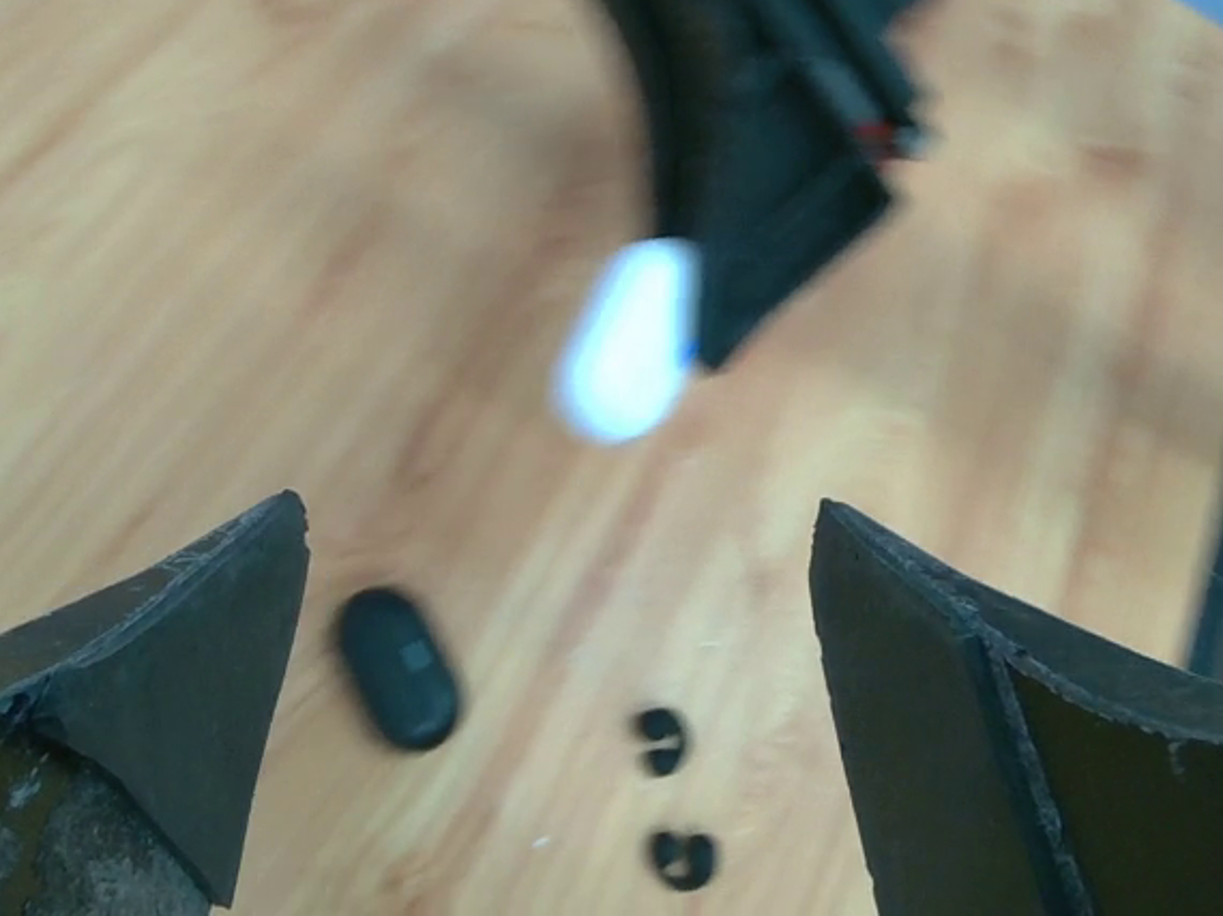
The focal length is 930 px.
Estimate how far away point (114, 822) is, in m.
0.084
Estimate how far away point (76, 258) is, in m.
0.409
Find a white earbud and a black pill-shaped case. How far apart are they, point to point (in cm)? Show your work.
White earbud: at (627, 357), depth ≈ 28.8 cm
Black pill-shaped case: at (393, 657), depth ≈ 35.6 cm
Difference across the image ≈ 14.0 cm
Depth difference = 35.6 − 28.8 = 6.8 cm
Distance = √(difference across the image² + depth difference²) = √(14.0² + 6.8²) = 15.6 cm
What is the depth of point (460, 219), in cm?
45.3
